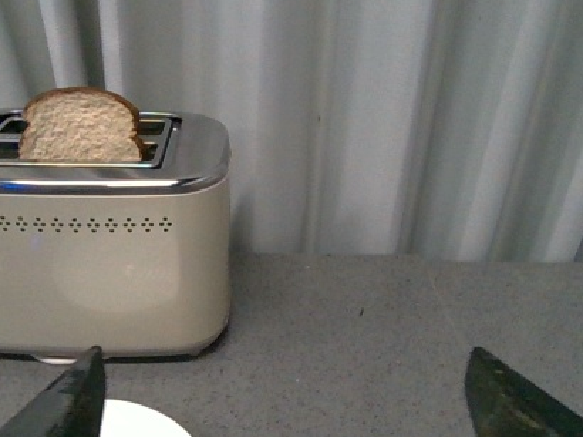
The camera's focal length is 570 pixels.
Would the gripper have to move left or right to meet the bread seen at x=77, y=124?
left

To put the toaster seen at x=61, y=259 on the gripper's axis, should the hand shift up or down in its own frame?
down

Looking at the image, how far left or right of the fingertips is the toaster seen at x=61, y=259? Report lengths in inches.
5.4 in to the left

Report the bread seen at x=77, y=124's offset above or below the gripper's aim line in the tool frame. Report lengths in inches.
3.1 in down

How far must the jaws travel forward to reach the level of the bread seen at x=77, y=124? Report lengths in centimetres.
35.1 cm

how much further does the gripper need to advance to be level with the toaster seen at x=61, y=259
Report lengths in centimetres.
29.3 cm

